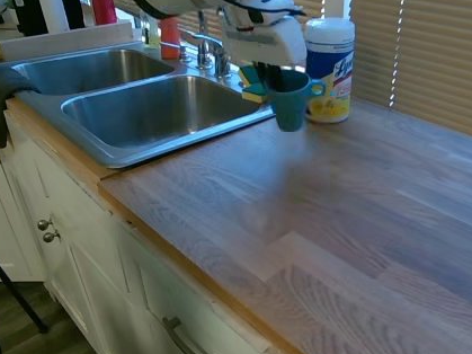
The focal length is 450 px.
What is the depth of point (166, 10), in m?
0.663
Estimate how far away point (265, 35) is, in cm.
74.1
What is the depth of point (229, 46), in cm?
83.9
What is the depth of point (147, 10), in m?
0.666
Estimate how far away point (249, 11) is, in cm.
70.2
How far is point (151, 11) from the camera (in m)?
0.667
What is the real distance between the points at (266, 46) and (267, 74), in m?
0.070
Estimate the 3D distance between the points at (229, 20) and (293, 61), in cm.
12.9
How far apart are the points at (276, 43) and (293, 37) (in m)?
0.032
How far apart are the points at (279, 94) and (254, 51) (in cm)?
9.5
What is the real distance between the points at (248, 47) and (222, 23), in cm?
6.9
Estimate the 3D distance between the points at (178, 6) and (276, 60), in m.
0.181
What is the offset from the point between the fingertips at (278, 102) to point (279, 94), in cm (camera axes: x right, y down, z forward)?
0.3, -1.1, -2.1
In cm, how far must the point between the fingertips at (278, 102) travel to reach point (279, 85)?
4.1
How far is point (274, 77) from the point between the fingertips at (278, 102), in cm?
6.3
